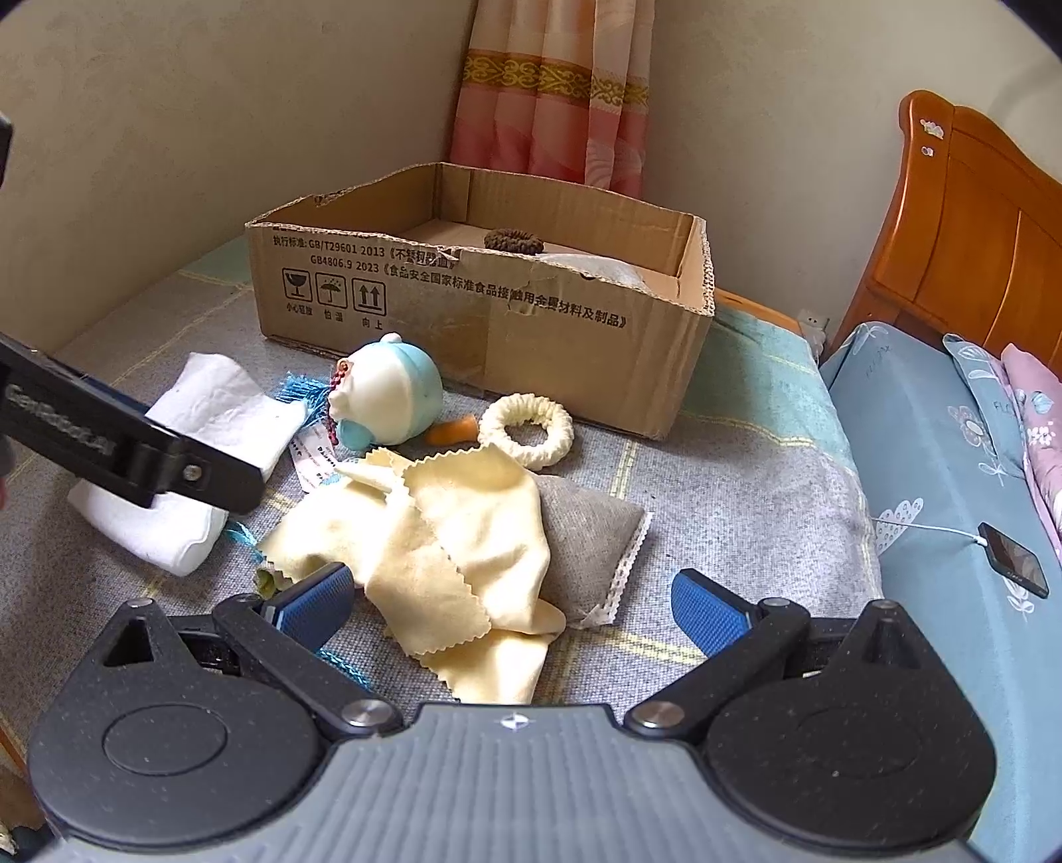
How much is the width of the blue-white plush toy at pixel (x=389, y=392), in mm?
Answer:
48 millimetres
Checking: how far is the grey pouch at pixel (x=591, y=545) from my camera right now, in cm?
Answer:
17.8 centimetres
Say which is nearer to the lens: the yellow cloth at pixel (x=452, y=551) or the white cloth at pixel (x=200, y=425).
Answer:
The yellow cloth
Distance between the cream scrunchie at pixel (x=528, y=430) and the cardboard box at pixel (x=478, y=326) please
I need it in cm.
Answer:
5.6 centimetres
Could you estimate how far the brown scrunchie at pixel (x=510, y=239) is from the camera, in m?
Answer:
0.368 metres
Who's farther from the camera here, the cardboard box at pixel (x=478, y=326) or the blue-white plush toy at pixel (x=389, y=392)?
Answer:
The cardboard box
